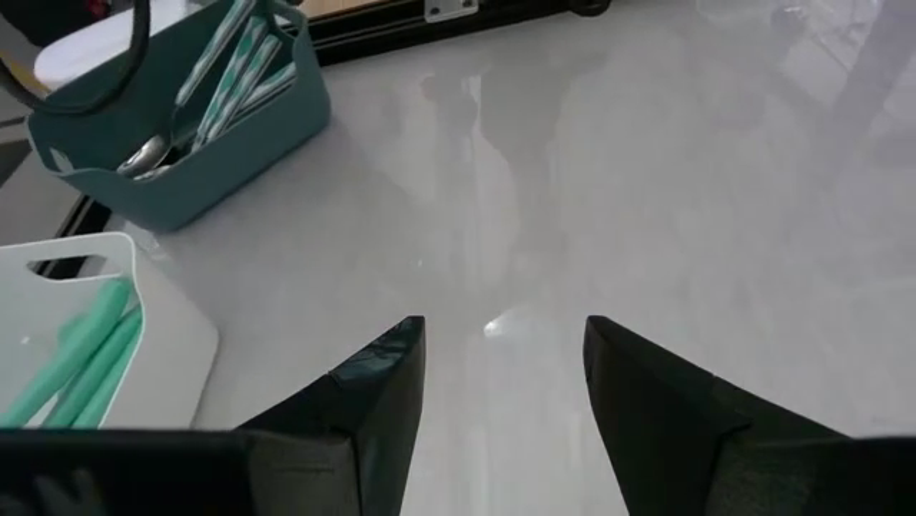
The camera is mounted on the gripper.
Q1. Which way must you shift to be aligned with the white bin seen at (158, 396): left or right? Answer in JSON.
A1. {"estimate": "left"}

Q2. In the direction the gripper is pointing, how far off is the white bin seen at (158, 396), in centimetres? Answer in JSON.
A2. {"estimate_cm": 9.5}

